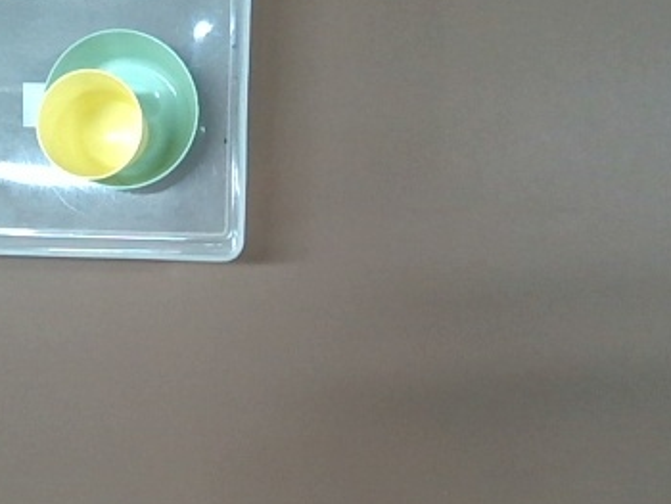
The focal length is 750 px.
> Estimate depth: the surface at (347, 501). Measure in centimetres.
64.4 cm
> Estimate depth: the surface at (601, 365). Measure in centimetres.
66.1 cm
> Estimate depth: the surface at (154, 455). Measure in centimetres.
62.5 cm
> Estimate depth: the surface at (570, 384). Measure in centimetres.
65.9 cm
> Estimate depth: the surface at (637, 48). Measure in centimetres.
65.0 cm
